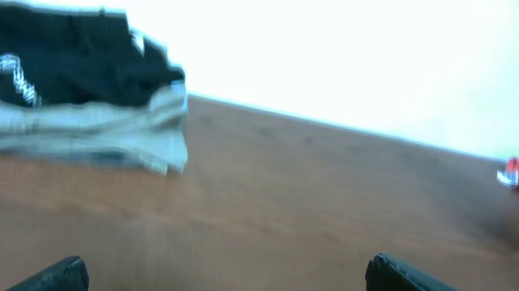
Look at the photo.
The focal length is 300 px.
What is the lateral distance, with direction, from the gripper tips to the black cloth at (84, 64)? In m, please. left 0.171 m
Going 0.6 m along the direction the fingers point: short of the black cloth at (84, 64) still? no
In the tool frame, what's the up-or-down component of the offset to the black cloth at (84, 64) from the tool axis? In m, please. up 0.025 m
